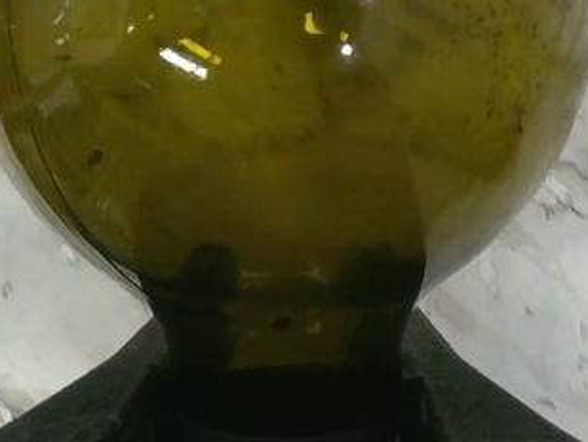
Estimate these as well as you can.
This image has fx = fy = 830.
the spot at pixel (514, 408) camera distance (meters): 0.091
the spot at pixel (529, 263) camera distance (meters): 0.172
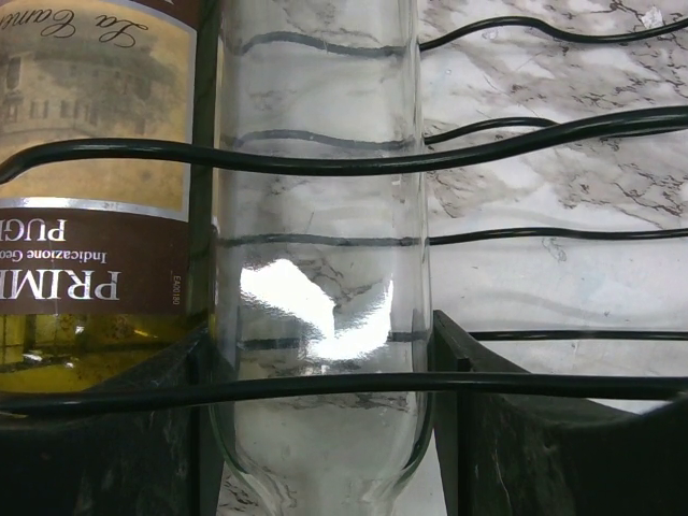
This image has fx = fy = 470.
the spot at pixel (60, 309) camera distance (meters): 0.114
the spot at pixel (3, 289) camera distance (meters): 0.114
